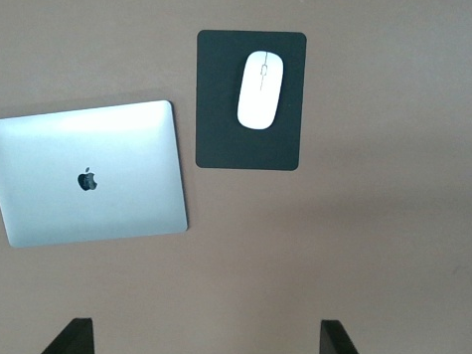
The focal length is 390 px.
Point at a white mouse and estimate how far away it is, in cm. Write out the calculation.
Position in the image: (263, 66)
Opposite edges: (253, 129), (267, 52)
Size in pixels = √((267 - 253)² + (129 - 52)²) = 78 px
Real size ≈ 11.3 cm
Distance = focal length × real size / size in pixels = 390 × 11.3 / 78 = 56.5 cm
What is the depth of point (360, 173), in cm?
62.1
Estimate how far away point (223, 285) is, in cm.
66.5
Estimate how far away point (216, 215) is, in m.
0.638
